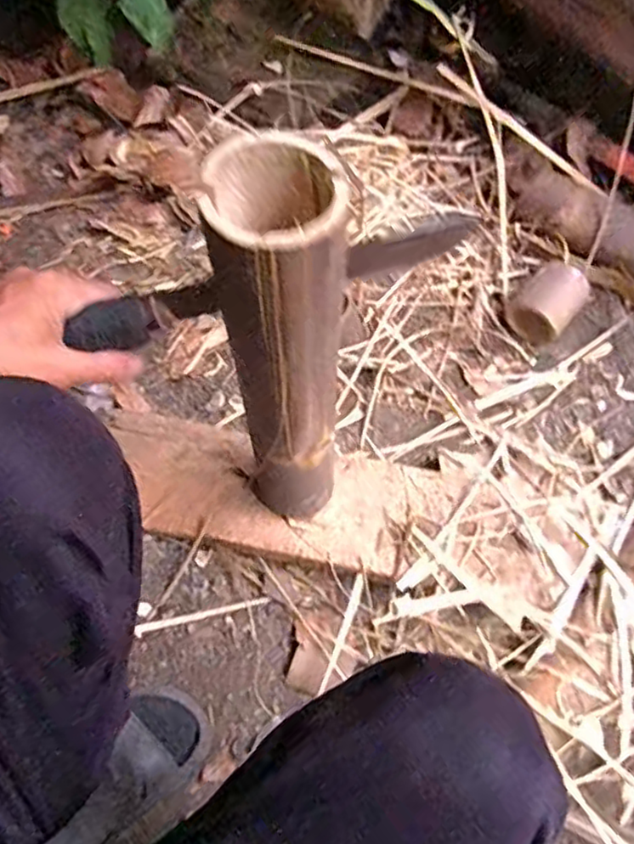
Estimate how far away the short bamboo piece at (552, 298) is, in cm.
82.2
